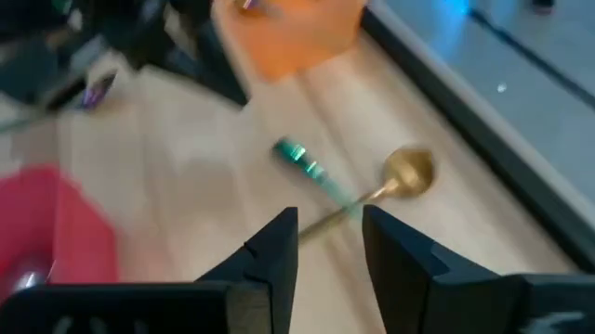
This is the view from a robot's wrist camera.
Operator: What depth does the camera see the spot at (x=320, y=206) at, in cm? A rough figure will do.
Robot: 23 centimetres
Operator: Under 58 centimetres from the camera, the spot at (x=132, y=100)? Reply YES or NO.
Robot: YES
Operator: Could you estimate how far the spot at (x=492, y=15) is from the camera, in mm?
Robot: 1774 millimetres
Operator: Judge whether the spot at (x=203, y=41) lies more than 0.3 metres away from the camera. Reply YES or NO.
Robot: NO
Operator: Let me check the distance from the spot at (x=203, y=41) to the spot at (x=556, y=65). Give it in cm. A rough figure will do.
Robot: 195 centimetres
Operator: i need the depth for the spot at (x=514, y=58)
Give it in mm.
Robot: 1569 millimetres
